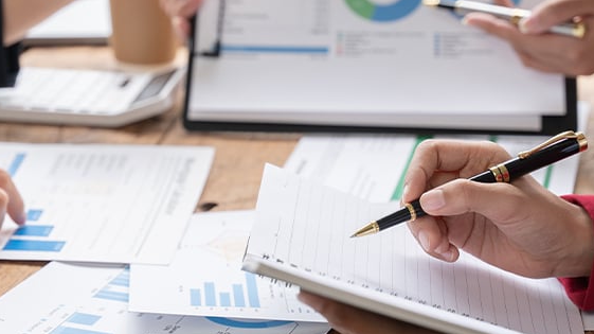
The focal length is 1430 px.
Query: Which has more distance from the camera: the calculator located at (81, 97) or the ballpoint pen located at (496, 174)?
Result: the calculator
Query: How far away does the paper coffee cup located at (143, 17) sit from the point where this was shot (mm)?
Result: 1253 mm
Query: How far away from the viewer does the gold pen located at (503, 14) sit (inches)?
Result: 43.6 in
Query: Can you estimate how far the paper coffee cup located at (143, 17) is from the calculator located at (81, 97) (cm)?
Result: 10.6 cm
